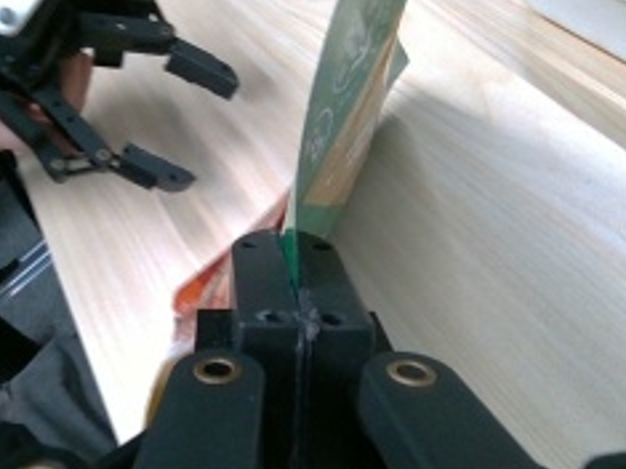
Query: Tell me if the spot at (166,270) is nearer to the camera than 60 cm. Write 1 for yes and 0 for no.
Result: 1
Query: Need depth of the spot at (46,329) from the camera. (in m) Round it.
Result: The spot at (46,329) sits about 1.17 m away.
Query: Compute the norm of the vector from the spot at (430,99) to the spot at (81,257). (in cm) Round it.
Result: The distance is about 22 cm.
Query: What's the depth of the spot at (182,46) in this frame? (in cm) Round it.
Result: That's 30 cm.
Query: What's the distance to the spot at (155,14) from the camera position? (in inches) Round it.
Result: Estimated at 12 in.
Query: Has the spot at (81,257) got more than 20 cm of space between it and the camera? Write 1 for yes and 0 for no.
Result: 1
